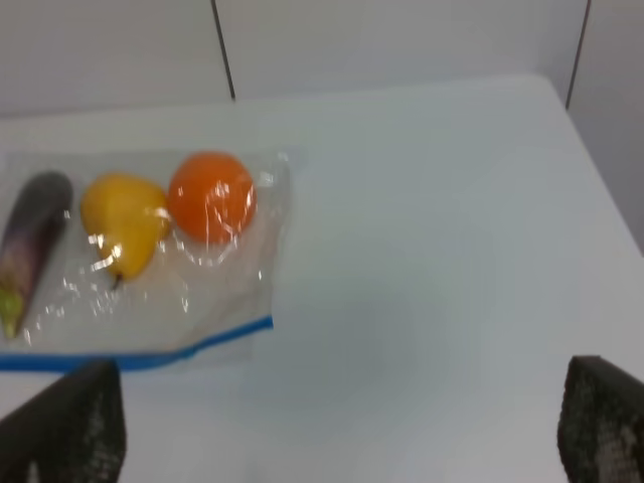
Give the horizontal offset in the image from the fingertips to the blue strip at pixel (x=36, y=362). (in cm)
20.6 cm left
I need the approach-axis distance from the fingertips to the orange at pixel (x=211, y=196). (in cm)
38.0 cm
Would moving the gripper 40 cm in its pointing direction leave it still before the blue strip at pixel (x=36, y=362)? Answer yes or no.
No
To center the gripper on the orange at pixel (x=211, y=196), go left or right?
Left
